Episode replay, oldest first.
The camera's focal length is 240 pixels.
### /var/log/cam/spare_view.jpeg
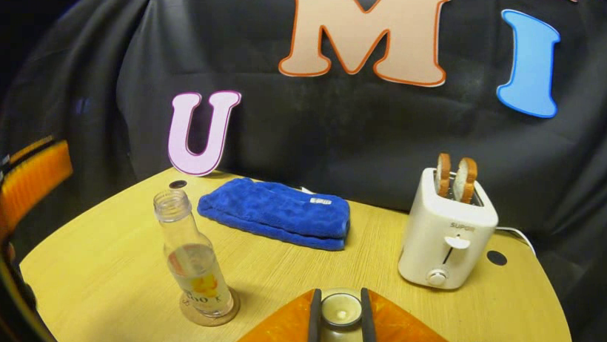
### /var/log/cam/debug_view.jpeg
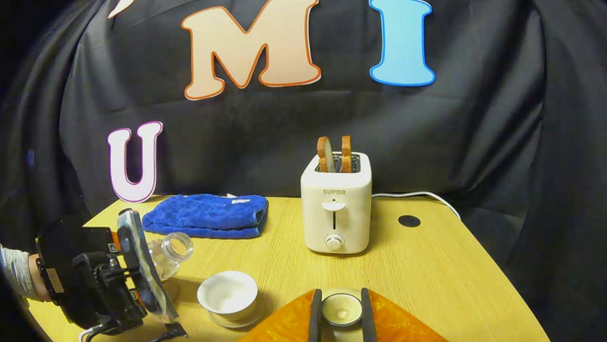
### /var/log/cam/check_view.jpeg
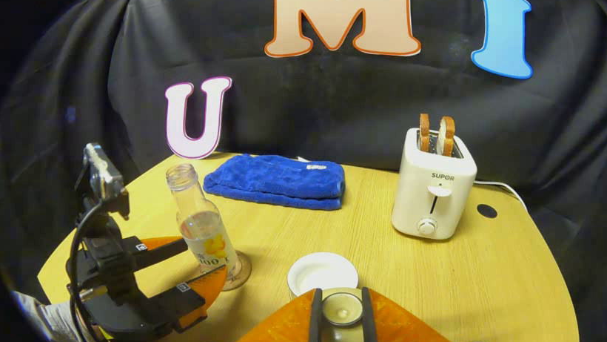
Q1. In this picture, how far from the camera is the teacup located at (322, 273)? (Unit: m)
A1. around 0.287 m

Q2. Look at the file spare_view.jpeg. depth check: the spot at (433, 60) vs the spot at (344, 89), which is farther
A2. the spot at (344, 89)

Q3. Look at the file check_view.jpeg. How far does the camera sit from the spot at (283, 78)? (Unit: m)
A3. around 0.612 m

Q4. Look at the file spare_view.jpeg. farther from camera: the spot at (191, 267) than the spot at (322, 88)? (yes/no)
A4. no

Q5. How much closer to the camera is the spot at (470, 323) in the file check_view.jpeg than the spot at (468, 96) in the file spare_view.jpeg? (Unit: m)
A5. 0.215 m

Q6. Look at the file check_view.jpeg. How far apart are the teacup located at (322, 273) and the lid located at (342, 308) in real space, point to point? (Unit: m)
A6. around 0.182 m

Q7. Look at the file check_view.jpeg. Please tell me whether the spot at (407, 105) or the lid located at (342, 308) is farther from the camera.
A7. the spot at (407, 105)

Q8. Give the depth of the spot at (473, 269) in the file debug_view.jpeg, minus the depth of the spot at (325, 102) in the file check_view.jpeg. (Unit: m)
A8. -0.310 m

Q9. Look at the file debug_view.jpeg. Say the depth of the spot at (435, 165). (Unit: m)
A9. around 0.562 m

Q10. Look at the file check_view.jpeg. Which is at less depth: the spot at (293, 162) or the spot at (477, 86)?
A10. the spot at (477, 86)

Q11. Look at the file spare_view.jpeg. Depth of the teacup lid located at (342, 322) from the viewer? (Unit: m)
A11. around 0.105 m

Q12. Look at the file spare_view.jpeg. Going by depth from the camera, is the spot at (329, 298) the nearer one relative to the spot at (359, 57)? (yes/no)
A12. yes

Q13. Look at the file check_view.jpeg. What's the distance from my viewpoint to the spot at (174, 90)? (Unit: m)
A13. around 0.710 m

